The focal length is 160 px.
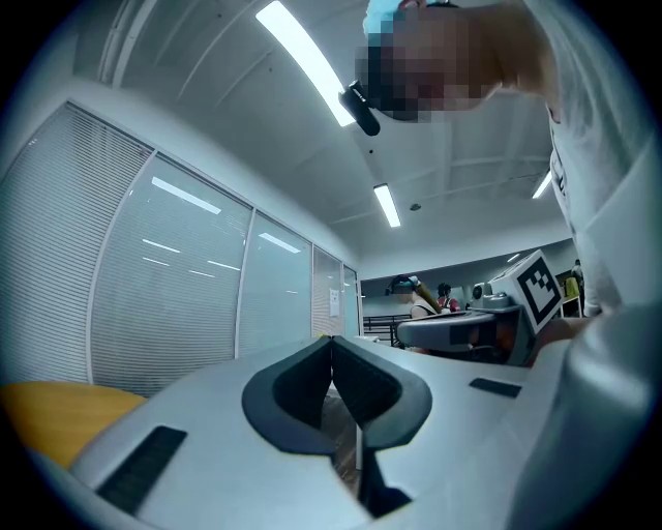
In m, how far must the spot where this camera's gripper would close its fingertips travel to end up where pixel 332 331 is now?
2.514

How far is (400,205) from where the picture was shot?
3.154 m

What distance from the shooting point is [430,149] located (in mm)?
1931

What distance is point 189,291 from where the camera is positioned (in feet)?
2.881

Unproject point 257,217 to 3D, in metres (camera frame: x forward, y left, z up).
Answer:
(1.499, 0.773, 0.482)

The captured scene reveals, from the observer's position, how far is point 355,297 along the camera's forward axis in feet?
11.543

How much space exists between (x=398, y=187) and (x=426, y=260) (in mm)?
1693

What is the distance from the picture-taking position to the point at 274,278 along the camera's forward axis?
1602 mm

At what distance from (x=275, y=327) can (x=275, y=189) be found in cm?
160.8

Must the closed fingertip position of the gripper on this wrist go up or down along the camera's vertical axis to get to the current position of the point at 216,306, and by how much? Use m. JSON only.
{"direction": "down", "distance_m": 0.279}

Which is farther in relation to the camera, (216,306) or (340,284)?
(340,284)

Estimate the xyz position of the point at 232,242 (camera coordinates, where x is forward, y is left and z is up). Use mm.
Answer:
(1232, 871, 189)

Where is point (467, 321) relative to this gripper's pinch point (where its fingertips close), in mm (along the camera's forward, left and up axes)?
(11, -125, -3)

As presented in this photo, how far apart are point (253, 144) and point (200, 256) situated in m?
1.478

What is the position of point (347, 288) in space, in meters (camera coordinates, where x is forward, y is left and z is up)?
(3.198, -0.317, -0.497)

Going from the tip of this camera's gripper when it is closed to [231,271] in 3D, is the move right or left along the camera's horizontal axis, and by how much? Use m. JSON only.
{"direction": "left", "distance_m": 0.858}

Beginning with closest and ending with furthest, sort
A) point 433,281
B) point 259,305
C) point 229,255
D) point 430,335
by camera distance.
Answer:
point 430,335 → point 229,255 → point 259,305 → point 433,281

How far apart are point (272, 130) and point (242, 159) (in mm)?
749

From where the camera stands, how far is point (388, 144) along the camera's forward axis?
1965 millimetres

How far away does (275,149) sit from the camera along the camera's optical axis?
5.989 ft

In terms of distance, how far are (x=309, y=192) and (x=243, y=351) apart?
7.812 ft

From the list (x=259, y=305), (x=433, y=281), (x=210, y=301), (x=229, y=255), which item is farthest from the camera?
(x=433, y=281)

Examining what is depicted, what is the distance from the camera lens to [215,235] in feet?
3.622

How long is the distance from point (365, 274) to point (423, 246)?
4.994ft

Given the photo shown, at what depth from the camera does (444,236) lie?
121.24 inches

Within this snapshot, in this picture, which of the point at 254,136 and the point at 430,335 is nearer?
the point at 430,335

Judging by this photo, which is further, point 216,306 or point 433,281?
point 433,281
